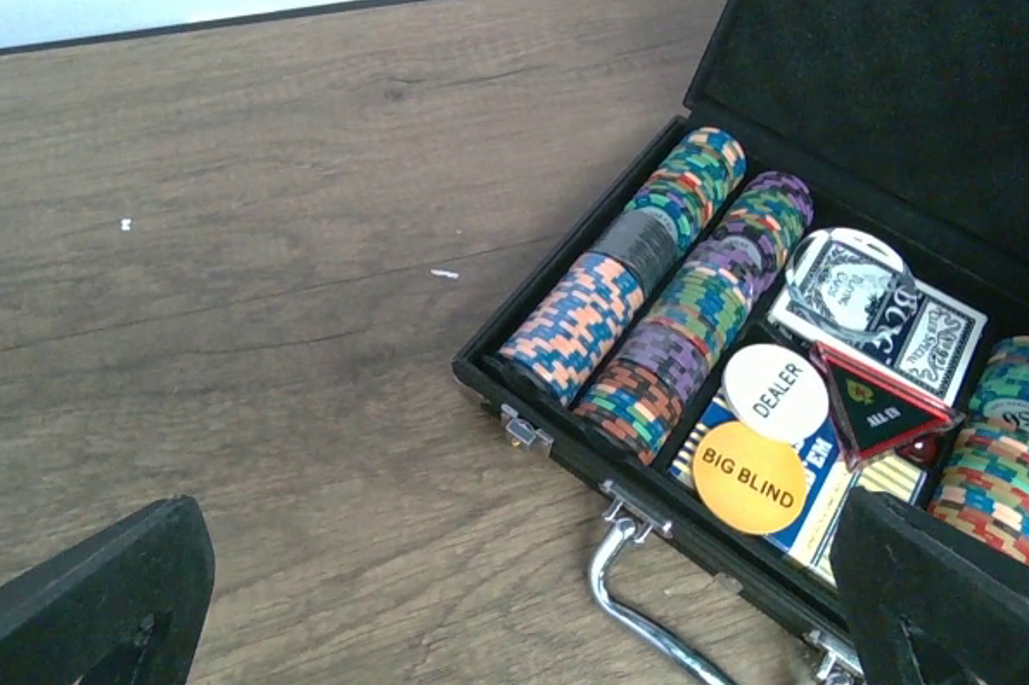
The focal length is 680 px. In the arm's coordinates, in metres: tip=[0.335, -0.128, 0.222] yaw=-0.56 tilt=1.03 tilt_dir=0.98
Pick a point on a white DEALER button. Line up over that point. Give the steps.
White DEALER button: pixel (775, 391)
Where the gripper would land: (502, 668)
Offset right in the picture ≈ 0.120 m
Offset up in the picture ≈ 0.106 m
Picture right, in the arm's axes = (cos(yaw), sin(yaw)) = (cos(-0.56), sin(-0.56)) = (0.847, -0.531)
Picture up, in the arm's axes = (-sin(yaw), cos(yaw)) = (0.531, 0.847)
Move = offset right × picture right + offset up × picture up = 0.120 × (0.847, -0.531) + 0.106 × (0.531, 0.847) = (0.158, 0.026) m
Target = tip + move = (0.335, -0.128) + (0.158, 0.026) = (0.493, -0.102) m
Distance to move = √(0.158² + 0.026²) = 0.160 m
Lined up to begin with (within 0.02 m)? 0.160 ≥ 0.02, so no
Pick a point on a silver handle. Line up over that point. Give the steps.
Silver handle: pixel (625, 533)
Where the gripper would land: (502, 668)
Offset right in the picture ≈ 0.049 m
Offset up in the picture ≈ 0.047 m
Picture right, in the arm's axes = (cos(yaw), sin(yaw)) = (cos(-0.56), sin(-0.56)) = (0.847, -0.531)
Picture up, in the arm's axes = (-sin(yaw), cos(yaw)) = (0.531, 0.847)
Move = offset right × picture right + offset up × picture up = 0.049 × (0.847, -0.531) + 0.047 × (0.531, 0.847) = (0.066, 0.014) m
Target = tip + move = (0.335, -0.128) + (0.066, 0.014) = (0.401, -0.114) m
Distance to move = √(0.066² + 0.014²) = 0.067 m
Lined up to begin with (within 0.02 m)? 0.067 ≥ 0.02, so no
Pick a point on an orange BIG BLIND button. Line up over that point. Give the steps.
Orange BIG BLIND button: pixel (747, 474)
Where the gripper would land: (502, 668)
Offset right in the picture ≈ 0.102 m
Offset up in the picture ≈ 0.069 m
Picture right, in the arm's axes = (cos(yaw), sin(yaw)) = (cos(-0.56), sin(-0.56)) = (0.847, -0.531)
Picture up, in the arm's axes = (-sin(yaw), cos(yaw)) = (0.531, 0.847)
Move = offset right × picture right + offset up × picture up = 0.102 × (0.847, -0.531) + 0.069 × (0.531, 0.847) = (0.123, 0.004) m
Target = tip + move = (0.335, -0.128) + (0.123, 0.004) = (0.458, -0.124) m
Distance to move = √(0.123² + 0.004²) = 0.123 m
Lined up to begin with (within 0.02 m)? 0.123 ≥ 0.02, so no
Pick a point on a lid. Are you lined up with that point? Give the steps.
Lid: pixel (889, 33)
Where the gripper would land: (502, 668)
Offset right in the picture ≈ 0.185 m
Offset up in the picture ≈ 0.261 m
Picture right, in the arm's axes = (cos(yaw), sin(yaw)) = (cos(-0.56), sin(-0.56)) = (0.847, -0.531)
Picture up, in the arm's axes = (-sin(yaw), cos(yaw)) = (0.531, 0.847)
Move = offset right × picture right + offset up × picture up = 0.185 × (0.847, -0.531) + 0.261 × (0.531, 0.847) = (0.295, 0.123) m
Target = tip + move = (0.335, -0.128) + (0.295, 0.123) = (0.630, -0.005) m
Distance to move = √(0.295² + 0.123²) = 0.320 m
Lined up (within 0.02 m)? 0.320 ≥ 0.02, so no
